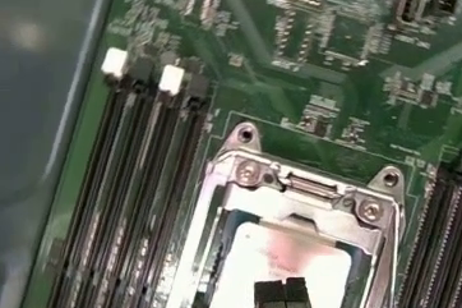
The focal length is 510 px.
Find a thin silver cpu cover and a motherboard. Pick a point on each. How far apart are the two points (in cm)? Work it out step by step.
Thin silver cpu cover: pixel (271, 219), depth ≈ 18.2 cm
Motherboard: pixel (336, 99), depth ≈ 18.8 cm
Offset in the image plane ≈ 4.9 cm
Depth offset = 18.8 − 18.2 = 0.6 cm
Straight-line distance = √(offset in the image plane² + depth offset²) = √(4.9² + 0.6²) = 4.9 cm
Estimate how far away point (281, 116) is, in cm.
18.9
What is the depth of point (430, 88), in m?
0.19
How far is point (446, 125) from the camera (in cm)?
18.7
